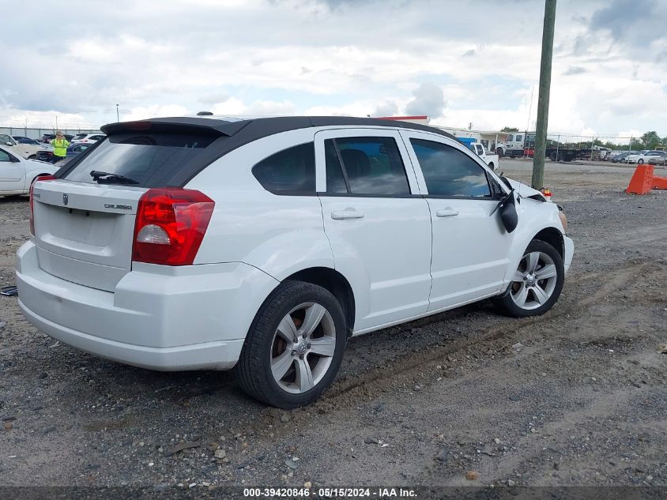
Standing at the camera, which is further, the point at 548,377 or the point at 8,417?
the point at 548,377

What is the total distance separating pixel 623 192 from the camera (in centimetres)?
2020

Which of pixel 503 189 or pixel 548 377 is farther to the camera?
pixel 503 189

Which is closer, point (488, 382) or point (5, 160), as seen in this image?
point (488, 382)

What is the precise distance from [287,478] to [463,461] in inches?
36.1

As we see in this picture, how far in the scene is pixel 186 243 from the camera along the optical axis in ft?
10.6

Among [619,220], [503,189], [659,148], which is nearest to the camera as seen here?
[503,189]

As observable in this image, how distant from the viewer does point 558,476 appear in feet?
10.3

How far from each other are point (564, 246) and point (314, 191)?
3305 mm

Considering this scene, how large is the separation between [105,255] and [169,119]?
1001 mm

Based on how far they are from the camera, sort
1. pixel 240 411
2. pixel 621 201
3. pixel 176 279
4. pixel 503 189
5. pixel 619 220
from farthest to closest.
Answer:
pixel 621 201, pixel 619 220, pixel 503 189, pixel 240 411, pixel 176 279

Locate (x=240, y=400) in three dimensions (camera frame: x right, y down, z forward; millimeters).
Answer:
(-583, 943, 3975)

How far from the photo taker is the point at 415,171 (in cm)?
460

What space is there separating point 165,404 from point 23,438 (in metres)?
0.80

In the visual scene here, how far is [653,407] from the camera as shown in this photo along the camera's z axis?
12.9 ft

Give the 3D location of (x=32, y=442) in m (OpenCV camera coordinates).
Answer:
(-1.64, 1.05, 3.44)

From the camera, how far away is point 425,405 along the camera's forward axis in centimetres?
396

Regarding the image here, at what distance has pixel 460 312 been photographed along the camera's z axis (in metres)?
6.08

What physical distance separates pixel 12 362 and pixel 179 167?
87.1 inches

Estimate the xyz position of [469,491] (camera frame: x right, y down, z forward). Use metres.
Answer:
(0.65, 1.15, 3.02)

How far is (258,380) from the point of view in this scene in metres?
3.58

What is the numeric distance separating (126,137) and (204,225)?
1124mm

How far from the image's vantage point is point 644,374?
14.7ft
